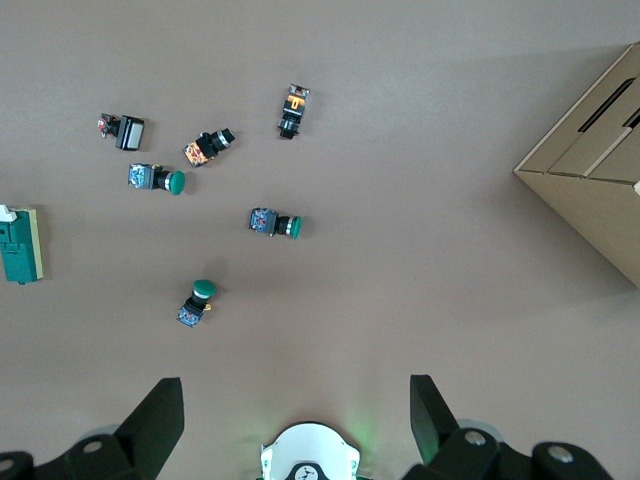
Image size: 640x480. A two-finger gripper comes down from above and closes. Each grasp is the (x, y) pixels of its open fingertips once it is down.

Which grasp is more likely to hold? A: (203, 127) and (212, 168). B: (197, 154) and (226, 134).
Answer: A

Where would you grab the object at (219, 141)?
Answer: [[200, 129], [223, 159]]

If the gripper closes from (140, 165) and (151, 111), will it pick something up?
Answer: No

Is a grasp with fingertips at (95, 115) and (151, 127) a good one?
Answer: Yes

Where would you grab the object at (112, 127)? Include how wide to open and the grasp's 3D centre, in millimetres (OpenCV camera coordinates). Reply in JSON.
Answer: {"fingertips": [[116, 151], [127, 108]], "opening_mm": 69, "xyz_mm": [-312, -174, 599]}

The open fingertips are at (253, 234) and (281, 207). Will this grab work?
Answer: Yes

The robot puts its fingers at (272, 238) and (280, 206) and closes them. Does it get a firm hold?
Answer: Yes

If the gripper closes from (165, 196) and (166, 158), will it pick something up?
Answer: Yes

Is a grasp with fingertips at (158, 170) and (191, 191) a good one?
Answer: No

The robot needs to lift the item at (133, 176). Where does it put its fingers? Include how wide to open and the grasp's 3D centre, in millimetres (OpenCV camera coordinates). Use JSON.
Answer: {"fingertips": [[158, 194], [161, 160]], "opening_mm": 55, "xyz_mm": [-259, -103, 616]}

